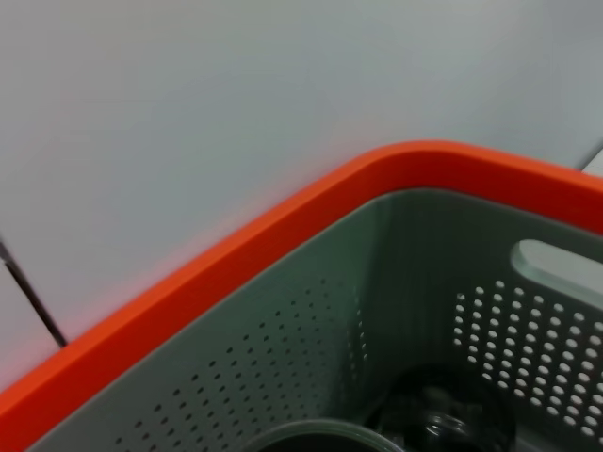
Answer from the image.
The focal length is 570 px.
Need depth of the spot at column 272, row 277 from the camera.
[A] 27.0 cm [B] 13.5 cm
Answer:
[A] 27.0 cm
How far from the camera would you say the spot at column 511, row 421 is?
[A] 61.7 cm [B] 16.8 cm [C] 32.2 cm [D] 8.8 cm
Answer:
[C] 32.2 cm
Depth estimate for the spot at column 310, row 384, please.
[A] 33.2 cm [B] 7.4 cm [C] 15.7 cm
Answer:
[A] 33.2 cm
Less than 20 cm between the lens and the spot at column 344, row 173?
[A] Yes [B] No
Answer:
[B] No
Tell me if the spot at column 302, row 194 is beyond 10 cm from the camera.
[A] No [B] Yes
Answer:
[B] Yes
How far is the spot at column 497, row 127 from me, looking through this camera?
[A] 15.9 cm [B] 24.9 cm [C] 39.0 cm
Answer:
[C] 39.0 cm
